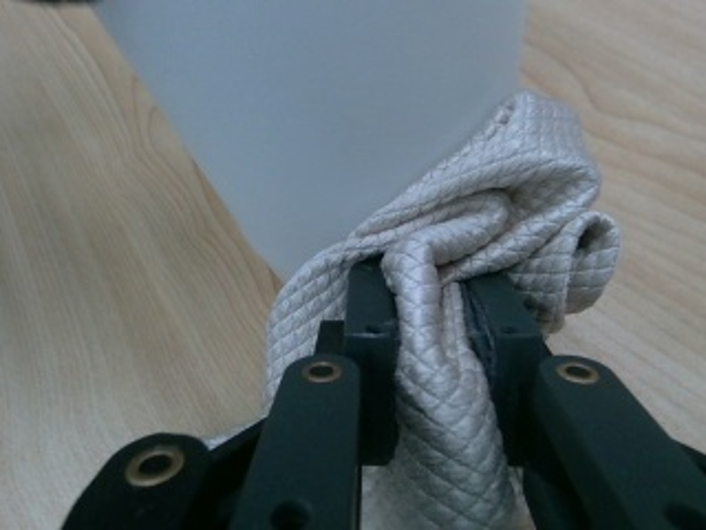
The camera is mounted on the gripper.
The z-distance from the camera to the spot at pixel column 252, row 290 is 161 mm.
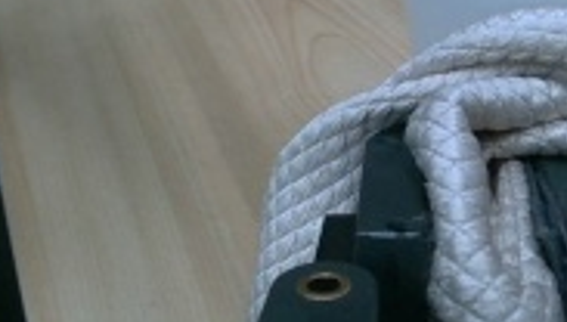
The z-distance from the camera to the spot at pixel column 391, row 212 is 79 mm.
